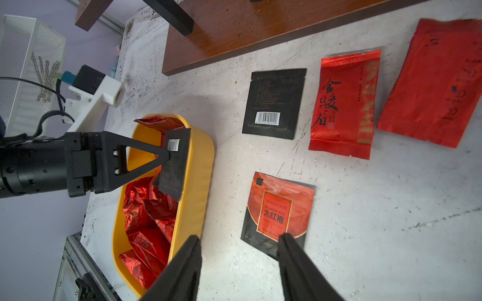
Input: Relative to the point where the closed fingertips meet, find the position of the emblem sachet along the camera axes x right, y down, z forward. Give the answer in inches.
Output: [1.9, 0.9, 4.3]
